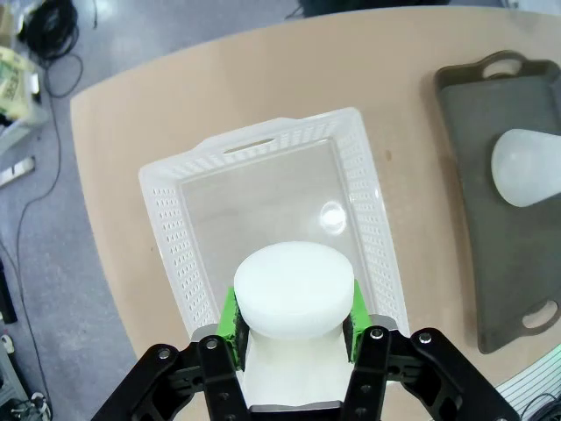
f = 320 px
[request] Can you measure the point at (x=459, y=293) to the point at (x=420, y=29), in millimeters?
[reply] The direct distance between the point at (x=459, y=293) and the point at (x=420, y=29) works out to 356 mm.
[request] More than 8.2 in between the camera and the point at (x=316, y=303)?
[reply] Nope
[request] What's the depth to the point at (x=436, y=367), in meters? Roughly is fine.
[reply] The camera is separated from the point at (x=436, y=367) by 0.08 m.
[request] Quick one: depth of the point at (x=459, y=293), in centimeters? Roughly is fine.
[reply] The point at (x=459, y=293) appears at a camera distance of 37 cm.
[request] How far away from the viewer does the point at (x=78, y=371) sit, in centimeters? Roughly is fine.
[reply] The camera sees the point at (x=78, y=371) at a depth of 124 cm.
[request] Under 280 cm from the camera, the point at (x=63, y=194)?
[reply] Yep
